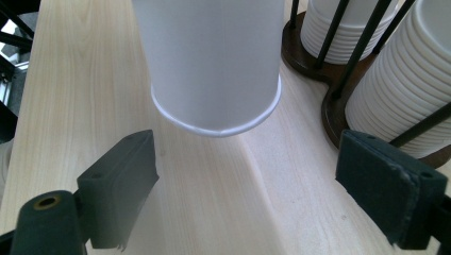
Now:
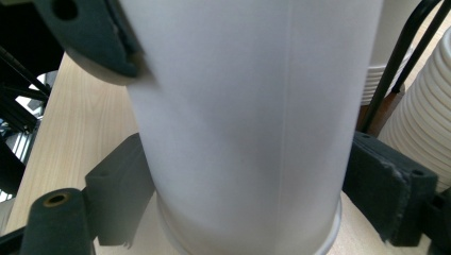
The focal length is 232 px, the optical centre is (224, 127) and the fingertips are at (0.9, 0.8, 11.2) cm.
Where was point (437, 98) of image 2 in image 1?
[408, 64]
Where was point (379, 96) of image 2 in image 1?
[355, 57]
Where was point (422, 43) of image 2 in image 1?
[406, 4]
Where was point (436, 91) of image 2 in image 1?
[407, 58]
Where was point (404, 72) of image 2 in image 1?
[386, 33]
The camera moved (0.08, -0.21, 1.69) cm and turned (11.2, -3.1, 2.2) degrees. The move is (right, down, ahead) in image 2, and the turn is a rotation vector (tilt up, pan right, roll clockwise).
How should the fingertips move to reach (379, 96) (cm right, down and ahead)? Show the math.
In image 1: (355, 57)
Lens distortion: small
With the camera's turn undone = (355, 57) rotated by (-11.2, 3.1, -2.2) degrees = (364, 98)
Disparity in x = 364 - 379 = -15 px
Pixels from centre = 364 - 224 = 140 px
Depth = (focal length × move right - pixels from centre × move ahead) / disparity = (232 × 0.08 - 140 × 1.69) / (-15) = (18.56 - 236.6) / (-15) = -218.04 / (-15) = 14.5 cm
Right of the camera = (x - centre x) × depth / focal length = (379 - 224) × 14.5 / 232 = 9.7 cm
Down from the camera = (y - centre y) × depth / focal length = (96 - 127) × 14.5 / 232 = -1.9 cm
From the fingertips = (right, down, depth) - fingertips = (9.7, -1.9, 14.5) - (0.9, 0.8, 11.2) = (8.8, -2.7, 3.3) cm
Between the fingers? no
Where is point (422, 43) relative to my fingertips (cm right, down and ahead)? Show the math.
In image 1: (406, 4)
Lens distortion: small
With the camera's turn undone = (406, 4) rotated by (-11.2, 3.1, -2.2) degrees = (407, 47)
Disparity in x = 407 - 422 = -15 px
Pixels from centre = 407 - 224 = 183 px
Depth = (focal length × move right - pixels from centre × move ahead) / disparity = (232 × 0.08 - 183 × 1.69) / (-15) = (18.56 - 309.27) / (-15) = -290.71 / (-15) = 19.4 cm
Right of the camera ≈ 16.8 cm
Down from the camera ≈ -7.2 cm
From the fingertips = (right, down, depth) - fingertips = (16.8, -7.2, 19.4) - (0.9, 0.8, 11.2) = (15.9, -8.0, 8.2) cm
Between the fingers? no
